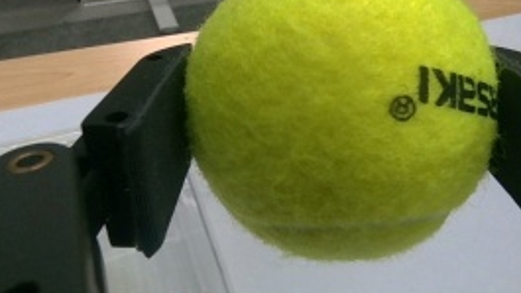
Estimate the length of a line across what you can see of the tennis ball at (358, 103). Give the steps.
Physical span ≈ 6.7 cm
Opposite edges: (187, 103), (496, 103)
Span in the image = 496 - 187 = 309 px
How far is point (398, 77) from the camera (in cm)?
7.8
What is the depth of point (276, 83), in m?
0.08
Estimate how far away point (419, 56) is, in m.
0.08
